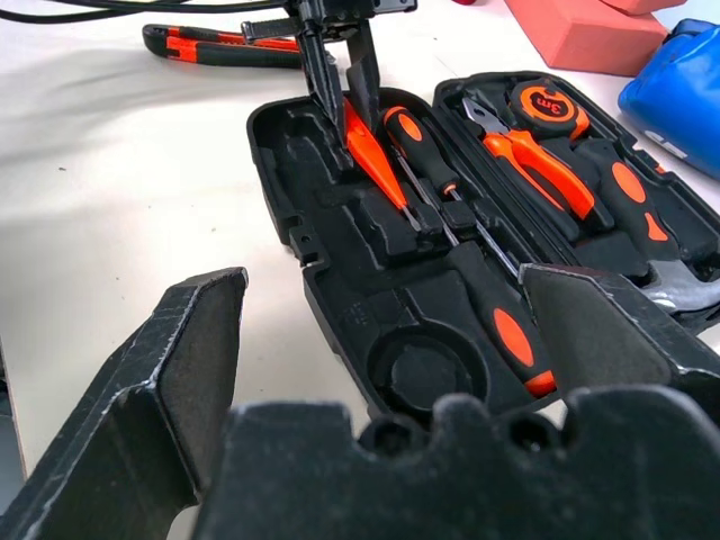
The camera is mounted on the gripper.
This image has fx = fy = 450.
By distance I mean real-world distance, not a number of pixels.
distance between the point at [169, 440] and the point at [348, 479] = 0.030 metres
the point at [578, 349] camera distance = 0.079 metres
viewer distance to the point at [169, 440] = 0.061 metres
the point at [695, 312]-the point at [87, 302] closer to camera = the point at [87, 302]
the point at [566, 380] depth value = 0.085 metres
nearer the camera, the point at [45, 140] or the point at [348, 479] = the point at [348, 479]
